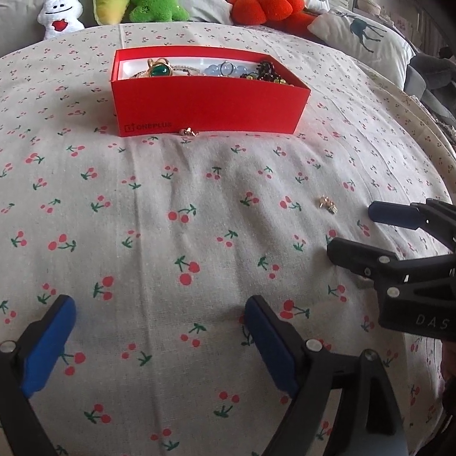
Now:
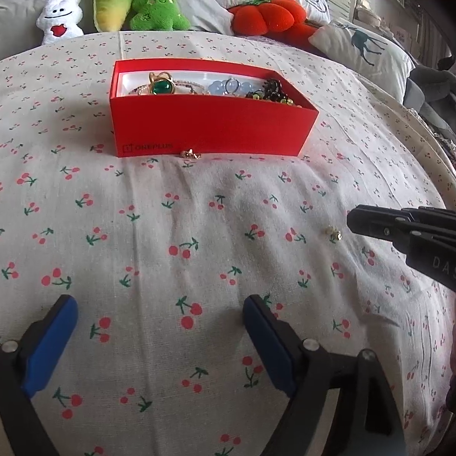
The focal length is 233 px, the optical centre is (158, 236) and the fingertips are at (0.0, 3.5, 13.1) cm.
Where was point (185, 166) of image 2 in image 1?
[183, 142]
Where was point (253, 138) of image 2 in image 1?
[248, 116]
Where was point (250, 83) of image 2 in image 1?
[245, 66]
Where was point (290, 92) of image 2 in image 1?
[283, 73]
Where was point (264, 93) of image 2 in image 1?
[258, 74]
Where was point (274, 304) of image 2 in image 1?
[270, 265]
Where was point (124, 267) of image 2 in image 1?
[126, 230]
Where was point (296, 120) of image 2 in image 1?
[290, 98]
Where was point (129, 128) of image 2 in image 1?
[131, 109]
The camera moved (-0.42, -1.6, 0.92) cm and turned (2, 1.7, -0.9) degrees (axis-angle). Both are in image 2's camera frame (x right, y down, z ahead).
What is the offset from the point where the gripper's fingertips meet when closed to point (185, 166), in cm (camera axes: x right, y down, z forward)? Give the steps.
Match in image 1: (183, 142)
Lens distortion: too large to triangulate
Depth ~ 17.1 cm
Right of the camera ~ 2.1 cm
Down from the camera ~ -5.3 cm
Offset = (right, down, depth) - fingertips = (2.1, -5.3, 17.1) - (0.0, 3.5, 13.1) = (2.1, -8.8, 4.0) cm
Would the fingertips close on that exact spot? no
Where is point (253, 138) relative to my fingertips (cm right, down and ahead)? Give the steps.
Match in image 1: (248, 116)
Lens distortion: too large to triangulate
Depth ~ 17.5 cm
Right of the camera ~ 8.1 cm
Down from the camera ~ -8.4 cm
Offset = (right, down, depth) - fingertips = (8.1, -8.4, 17.5) - (0.0, 3.5, 13.1) = (8.1, -11.9, 4.4) cm
Would the fingertips close on that exact spot? no
